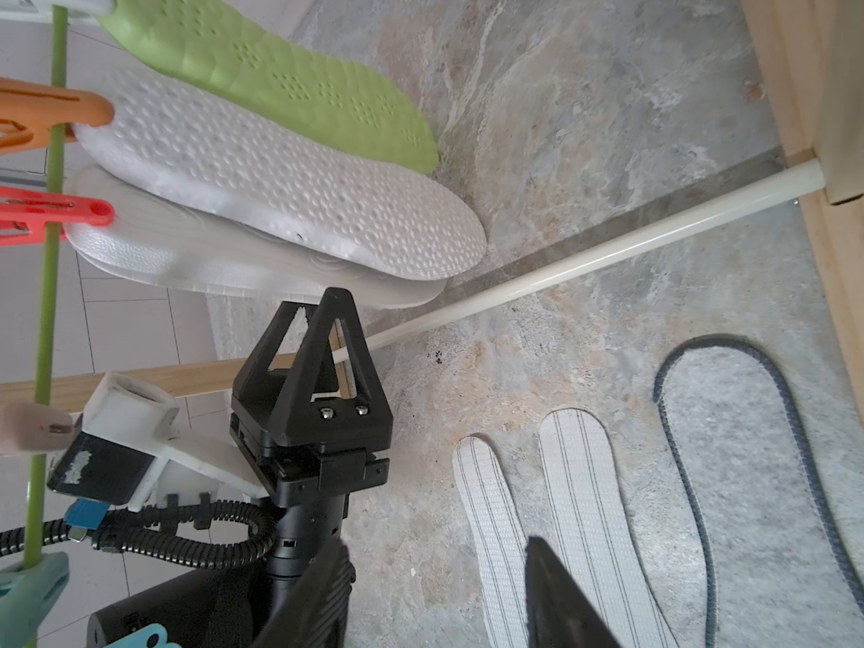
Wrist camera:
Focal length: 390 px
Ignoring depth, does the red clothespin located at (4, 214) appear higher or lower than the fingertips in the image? Higher
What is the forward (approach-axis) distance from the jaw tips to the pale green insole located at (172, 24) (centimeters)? 16.5
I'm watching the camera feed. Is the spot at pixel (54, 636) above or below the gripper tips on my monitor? Below
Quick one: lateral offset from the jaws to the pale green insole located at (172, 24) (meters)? left: 0.125
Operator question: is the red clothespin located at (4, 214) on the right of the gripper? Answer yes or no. No
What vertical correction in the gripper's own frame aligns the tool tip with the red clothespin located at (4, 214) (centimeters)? up: 6.0
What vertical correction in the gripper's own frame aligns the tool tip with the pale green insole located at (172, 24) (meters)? up: 0.126
